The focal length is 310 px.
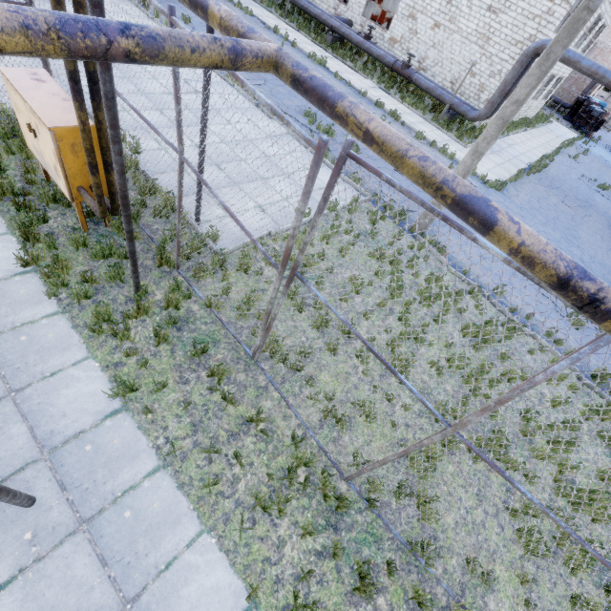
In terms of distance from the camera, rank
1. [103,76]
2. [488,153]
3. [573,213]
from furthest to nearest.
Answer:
1. [488,153]
2. [573,213]
3. [103,76]

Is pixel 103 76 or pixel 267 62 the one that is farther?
pixel 103 76

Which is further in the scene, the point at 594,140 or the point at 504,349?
the point at 594,140

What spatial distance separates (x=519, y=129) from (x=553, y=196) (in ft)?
45.0

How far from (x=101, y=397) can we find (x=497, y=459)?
23.0ft

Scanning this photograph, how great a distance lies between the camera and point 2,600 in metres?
3.08

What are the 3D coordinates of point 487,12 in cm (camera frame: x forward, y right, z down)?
(1984, 1181, -1901)

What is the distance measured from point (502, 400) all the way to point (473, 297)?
23.1 ft

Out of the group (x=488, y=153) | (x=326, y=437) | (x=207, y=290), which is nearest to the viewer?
(x=326, y=437)

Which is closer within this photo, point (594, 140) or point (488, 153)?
point (488, 153)

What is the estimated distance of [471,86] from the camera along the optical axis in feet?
72.0

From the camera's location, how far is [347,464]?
4.71 meters

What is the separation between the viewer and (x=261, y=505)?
13.8 ft

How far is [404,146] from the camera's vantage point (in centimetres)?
138

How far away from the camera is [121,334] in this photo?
4824mm

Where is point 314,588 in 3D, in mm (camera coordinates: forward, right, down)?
(3918, 116, 3630)

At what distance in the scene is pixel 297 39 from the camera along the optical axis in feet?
67.8

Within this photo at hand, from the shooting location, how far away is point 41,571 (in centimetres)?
328

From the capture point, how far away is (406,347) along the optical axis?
696 cm

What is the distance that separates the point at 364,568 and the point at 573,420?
5.97 meters

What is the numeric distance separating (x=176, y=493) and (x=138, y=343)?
93.1 inches

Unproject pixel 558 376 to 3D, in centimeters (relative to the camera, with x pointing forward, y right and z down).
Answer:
(799, 663, 186)

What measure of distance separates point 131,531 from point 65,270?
416 centimetres
